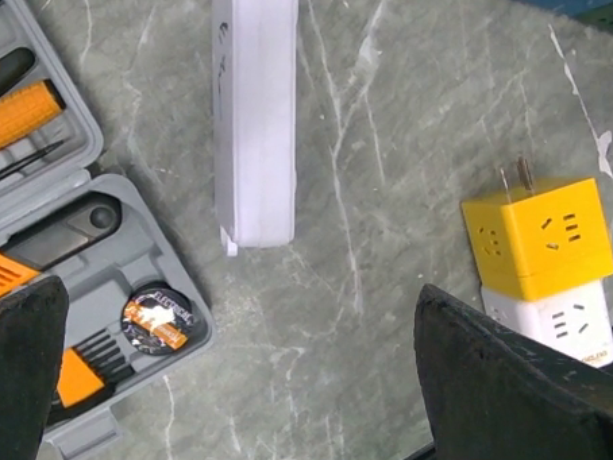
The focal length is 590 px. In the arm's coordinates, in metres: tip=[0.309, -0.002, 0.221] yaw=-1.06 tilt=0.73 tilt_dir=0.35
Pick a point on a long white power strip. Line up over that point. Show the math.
Long white power strip: pixel (255, 139)
Spot straight below the gripper: (205, 195)
Gap right in the picture: about 0.020 m
Gap up in the picture: about 0.036 m
Picture right, in the arm's axes = (cos(yaw), sin(yaw)) = (cos(-1.06), sin(-1.06)) = (0.489, -0.872)
Picture up, in the arm's axes = (-sin(yaw), cos(yaw)) = (0.872, 0.489)
Move = gap right * picture right + gap up * picture up = 0.020 * (0.489, -0.872) + 0.036 * (0.872, 0.489) = (0.041, 0.000) m
New position = tip + move = (0.309, -0.002) + (0.041, 0.000) = (0.350, -0.002) m
Length of the move = sqrt(0.041^2 + 0.000^2) = 0.041 m
Lined up before moving (within 0.02 m)? 0.041 >= 0.02, so no
